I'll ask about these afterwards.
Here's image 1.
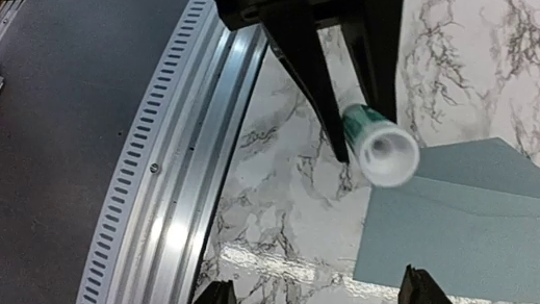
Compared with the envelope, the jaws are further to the left in the image.
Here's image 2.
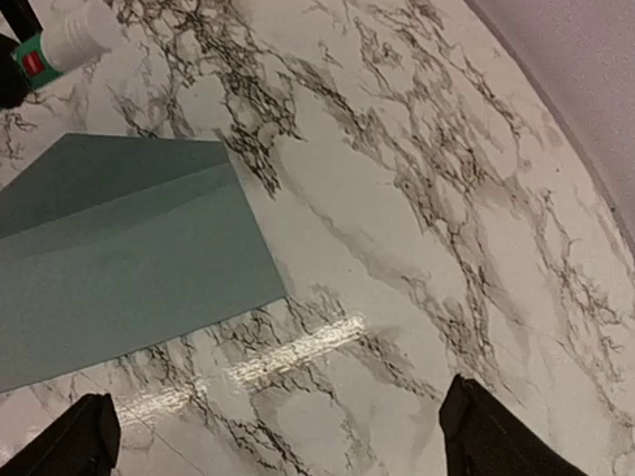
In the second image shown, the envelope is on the left.
